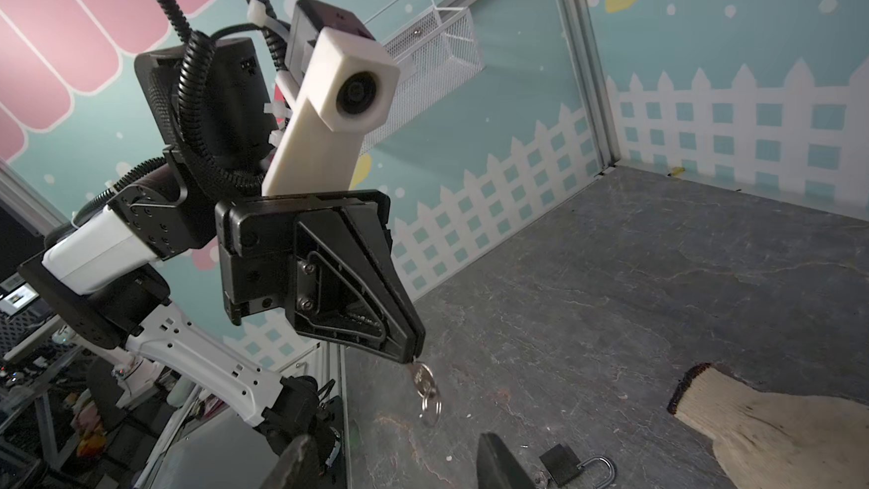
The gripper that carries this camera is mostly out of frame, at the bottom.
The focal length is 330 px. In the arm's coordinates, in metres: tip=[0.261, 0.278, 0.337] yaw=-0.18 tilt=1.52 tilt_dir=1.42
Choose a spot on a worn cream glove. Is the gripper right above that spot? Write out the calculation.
Worn cream glove: at (777, 437)
Going straight down, the gripper lands: below the image
Error right in the image: about 0.207 m
Error up in the image: about 0.122 m
Image right, in the arm's axes = (cos(yaw), sin(yaw)) = (cos(-0.18), sin(-0.18)) = (0.984, -0.179)
Image up, in the arm's axes = (-sin(yaw), cos(yaw)) = (0.179, 0.984)
Move = error right * image right + error up * image up = 0.207 * (0.984, -0.179) + 0.122 * (0.179, 0.984) = (0.226, 0.083) m
Target = tip + move = (0.261, 0.278) + (0.226, 0.083) = (0.487, 0.361) m
Length of the move = sqrt(0.226^2 + 0.083^2) = 0.241 m
Lined up (within 0.02 m)? 0.241 >= 0.02, so no
